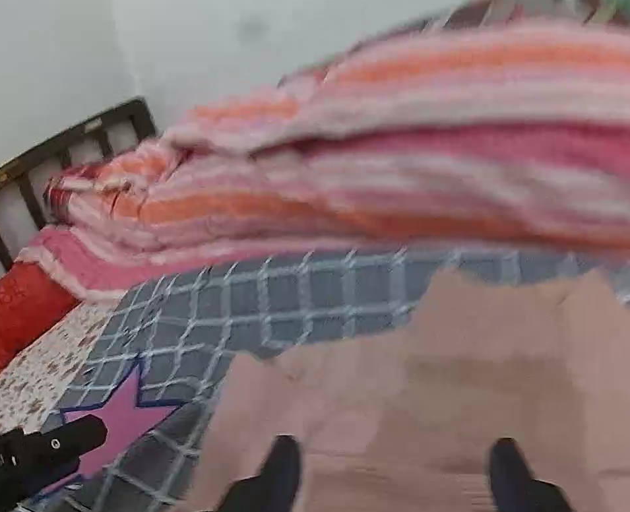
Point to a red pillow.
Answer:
(5,322)

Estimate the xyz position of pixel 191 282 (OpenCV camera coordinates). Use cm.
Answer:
(-13.4, 2.3, 42.6)

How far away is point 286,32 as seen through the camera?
0.757 metres

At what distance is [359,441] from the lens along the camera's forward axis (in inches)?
8.24

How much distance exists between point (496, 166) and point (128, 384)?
387 mm

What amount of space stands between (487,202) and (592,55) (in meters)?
0.168

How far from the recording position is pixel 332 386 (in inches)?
10.17

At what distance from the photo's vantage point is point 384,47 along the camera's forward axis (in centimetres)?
40.3

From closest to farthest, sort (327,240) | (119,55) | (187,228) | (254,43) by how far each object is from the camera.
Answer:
(327,240)
(187,228)
(254,43)
(119,55)

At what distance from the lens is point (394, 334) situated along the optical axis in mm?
289

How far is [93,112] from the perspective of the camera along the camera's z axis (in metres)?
1.037

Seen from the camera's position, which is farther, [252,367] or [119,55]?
[119,55]

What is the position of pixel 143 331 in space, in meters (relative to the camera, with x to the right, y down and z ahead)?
(-0.190, 0.073, 0.414)

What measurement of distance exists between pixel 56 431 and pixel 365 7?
693 mm

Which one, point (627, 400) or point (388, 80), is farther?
point (388, 80)

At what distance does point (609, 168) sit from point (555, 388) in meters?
0.176

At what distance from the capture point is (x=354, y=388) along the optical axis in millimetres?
251

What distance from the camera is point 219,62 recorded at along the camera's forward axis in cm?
90.2
